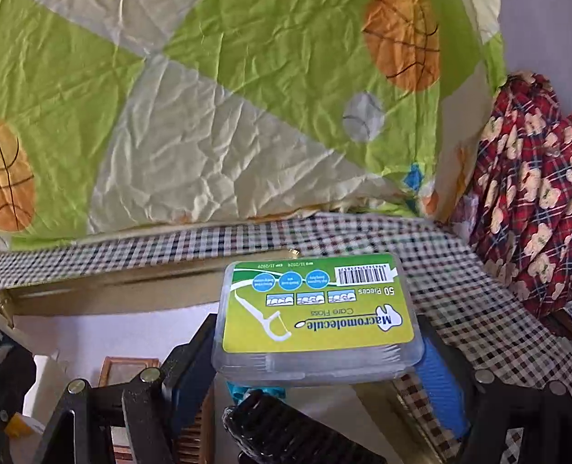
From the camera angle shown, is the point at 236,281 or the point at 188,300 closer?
the point at 236,281

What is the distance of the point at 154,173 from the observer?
28.4cm

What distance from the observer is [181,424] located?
0.065 m

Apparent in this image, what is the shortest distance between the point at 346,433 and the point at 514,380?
0.146 m

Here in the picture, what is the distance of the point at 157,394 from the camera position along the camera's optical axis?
0.220ft

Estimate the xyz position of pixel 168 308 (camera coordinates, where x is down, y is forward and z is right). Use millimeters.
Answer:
(62, 214, -99)

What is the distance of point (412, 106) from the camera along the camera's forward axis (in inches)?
12.90

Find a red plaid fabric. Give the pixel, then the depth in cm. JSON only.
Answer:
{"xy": [549, 193], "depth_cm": 37.3}

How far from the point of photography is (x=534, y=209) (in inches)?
15.67

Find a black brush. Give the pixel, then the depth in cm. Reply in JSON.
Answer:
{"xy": [304, 448], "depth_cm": 8.8}

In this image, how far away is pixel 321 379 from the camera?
0.089m

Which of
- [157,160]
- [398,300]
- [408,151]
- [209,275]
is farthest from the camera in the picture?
[408,151]

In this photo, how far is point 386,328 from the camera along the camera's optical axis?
0.299ft

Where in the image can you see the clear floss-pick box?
[316, 312]

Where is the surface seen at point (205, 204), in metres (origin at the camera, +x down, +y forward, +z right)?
(-0.033, 0.320, -0.095)

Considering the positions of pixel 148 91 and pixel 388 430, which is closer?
pixel 388 430

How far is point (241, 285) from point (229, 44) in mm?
258

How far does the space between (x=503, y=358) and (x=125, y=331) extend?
31.0 cm

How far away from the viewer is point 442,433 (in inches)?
4.83

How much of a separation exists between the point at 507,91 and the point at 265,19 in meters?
0.497
